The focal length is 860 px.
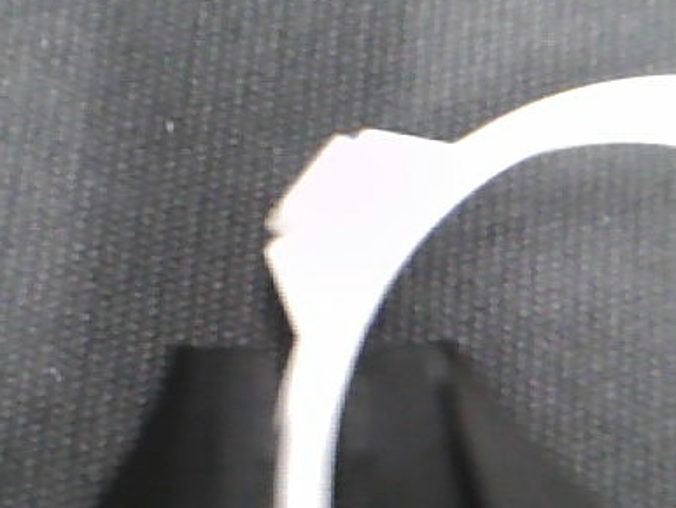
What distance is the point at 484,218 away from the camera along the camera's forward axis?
143mm

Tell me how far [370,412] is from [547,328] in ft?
0.172

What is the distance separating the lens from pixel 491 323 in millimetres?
142

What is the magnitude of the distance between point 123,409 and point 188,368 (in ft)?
0.143

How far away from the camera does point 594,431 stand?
143 mm

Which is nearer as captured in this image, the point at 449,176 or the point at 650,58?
the point at 449,176

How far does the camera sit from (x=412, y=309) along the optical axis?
0.142 meters

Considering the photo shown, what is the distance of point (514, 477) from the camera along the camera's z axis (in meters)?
0.088

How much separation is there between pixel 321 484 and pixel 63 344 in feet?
0.160

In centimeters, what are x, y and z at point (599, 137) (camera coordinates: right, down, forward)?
(4.1, -1.8, 13.5)

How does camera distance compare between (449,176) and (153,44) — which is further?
(153,44)

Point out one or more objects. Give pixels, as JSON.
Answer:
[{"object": "white plastic half-ring PVC pipe", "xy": [363, 218]}]

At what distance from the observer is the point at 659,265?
0.145m

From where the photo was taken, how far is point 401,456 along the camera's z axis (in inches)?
3.62

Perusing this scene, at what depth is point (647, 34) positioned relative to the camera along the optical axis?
14.8cm

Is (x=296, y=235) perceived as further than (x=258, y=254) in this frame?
No

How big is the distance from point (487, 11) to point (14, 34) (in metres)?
0.080

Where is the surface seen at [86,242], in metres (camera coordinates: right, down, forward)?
(-0.041, -0.002, 0.141)
